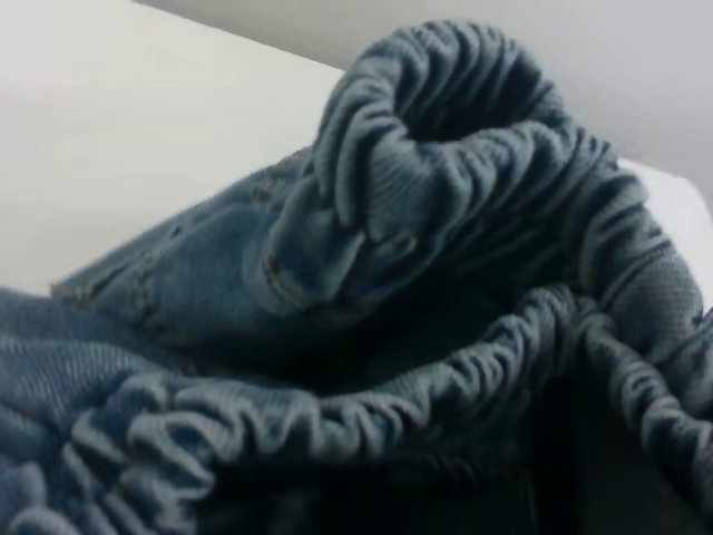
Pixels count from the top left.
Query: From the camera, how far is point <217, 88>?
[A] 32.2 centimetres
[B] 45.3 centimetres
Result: B
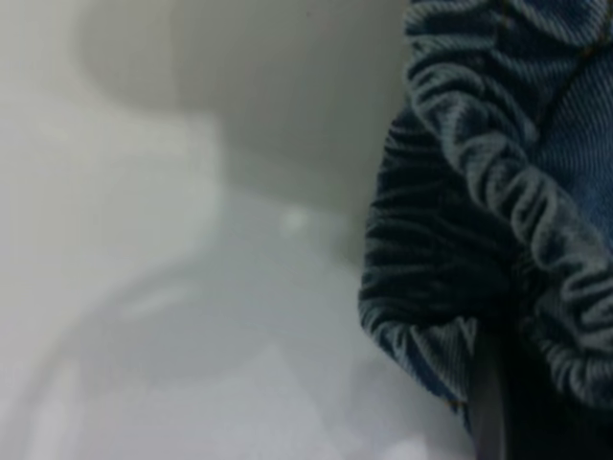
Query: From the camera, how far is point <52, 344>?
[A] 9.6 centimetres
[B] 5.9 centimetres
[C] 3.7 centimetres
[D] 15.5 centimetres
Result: D
